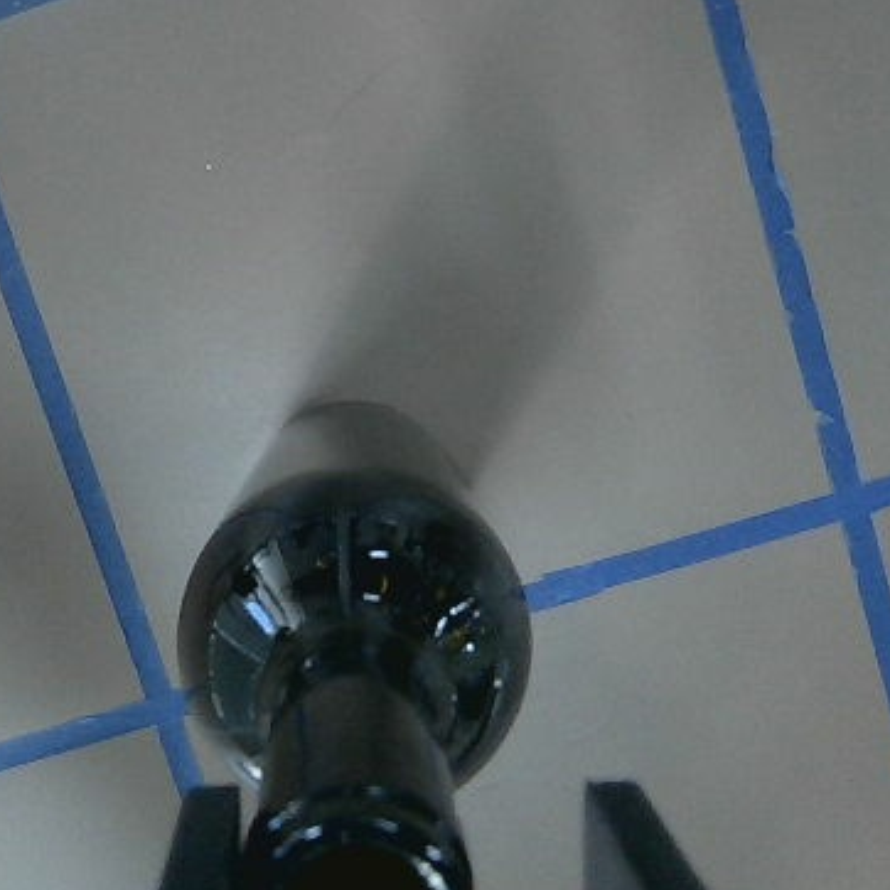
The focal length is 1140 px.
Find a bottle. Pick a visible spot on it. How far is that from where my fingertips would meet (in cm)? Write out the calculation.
Where the fingertips would meet: at (413, 847), depth ≈ 16.0 cm
Bottle: at (352, 610), depth ≈ 21.1 cm
Forward = object depth - fingertip depth = 21.1 - 16.0 = 5.1 cm
Right of the fingertips ≈ -0.8 cm
Down from the fingertips ≈ -2.5 cm
Straight-line distance = √(forward² + right² + down²) = √(5.1² + (-0.8)² + (-2.5)²) = 5.7 cm
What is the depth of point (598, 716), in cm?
38.4
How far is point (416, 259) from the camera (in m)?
0.37
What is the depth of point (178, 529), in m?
0.38
